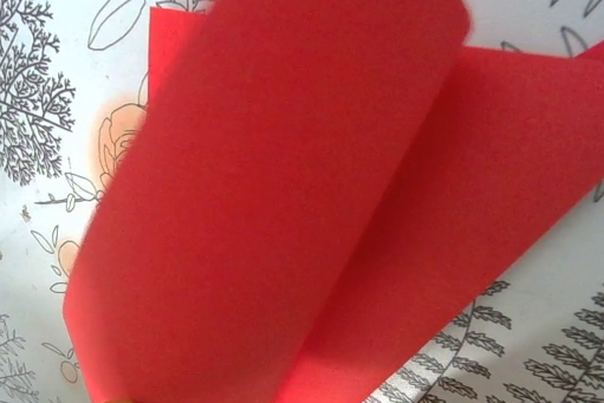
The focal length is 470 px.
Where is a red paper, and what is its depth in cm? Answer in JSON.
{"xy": [234, 257], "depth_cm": 7.4}
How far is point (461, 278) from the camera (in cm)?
7.5
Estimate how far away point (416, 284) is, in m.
0.077
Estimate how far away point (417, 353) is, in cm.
8.5
